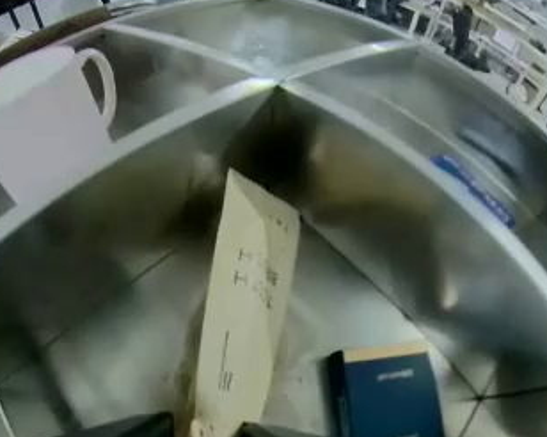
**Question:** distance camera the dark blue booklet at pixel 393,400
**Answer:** Its depth is about 4.0 in.

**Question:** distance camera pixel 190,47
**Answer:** Its depth is about 6.3 in.

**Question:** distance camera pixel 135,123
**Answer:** Its depth is about 9.0 in.

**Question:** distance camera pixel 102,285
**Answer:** Its depth is about 4.6 in.

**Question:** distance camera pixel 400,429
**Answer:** Its depth is about 3.7 in.

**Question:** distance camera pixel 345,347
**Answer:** Its depth is about 5.2 in.

